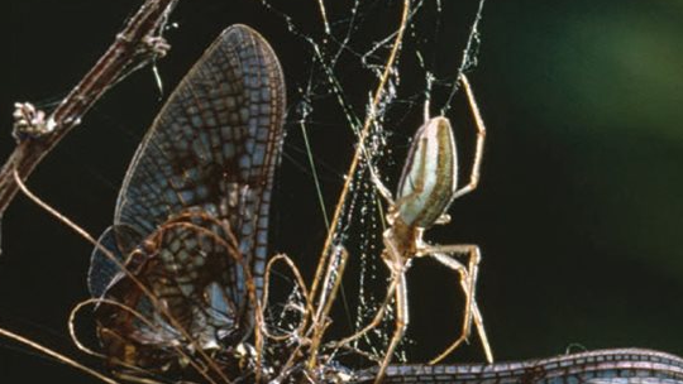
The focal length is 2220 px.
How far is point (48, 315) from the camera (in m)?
0.12
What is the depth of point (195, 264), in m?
0.12
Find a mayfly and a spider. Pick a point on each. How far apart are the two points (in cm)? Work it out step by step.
Mayfly: at (319, 383), depth ~ 11.7 cm
Spider: at (430, 211), depth ~ 12.2 cm
Difference across the image ~ 1.1 cm
Depth difference = 12.2 - 11.7 = 0.5 cm
Total distance = sqrt(difference across the image**2 + depth difference**2) = sqrt(1.1**2 + 0.5**2) = 1.2 cm
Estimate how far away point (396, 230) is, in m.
0.12
